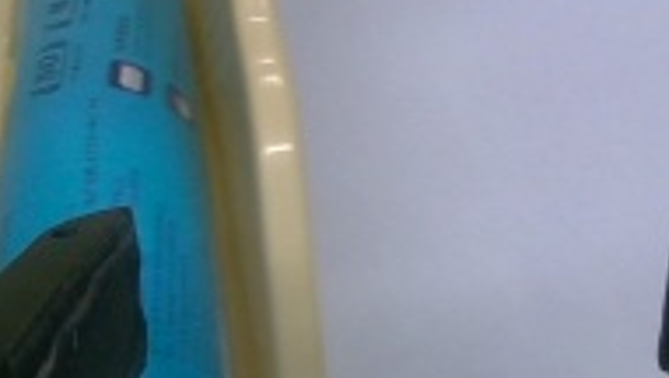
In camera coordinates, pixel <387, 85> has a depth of 33.2cm.
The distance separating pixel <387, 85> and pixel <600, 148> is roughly 10.5cm.
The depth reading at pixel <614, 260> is 35.1cm.
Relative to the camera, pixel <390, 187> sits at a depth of 33.0cm.
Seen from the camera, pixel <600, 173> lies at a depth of 35.1cm.
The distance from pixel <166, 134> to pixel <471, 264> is 17.5cm.
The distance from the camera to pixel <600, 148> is 35.2cm.
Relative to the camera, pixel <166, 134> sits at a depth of 20.5cm.
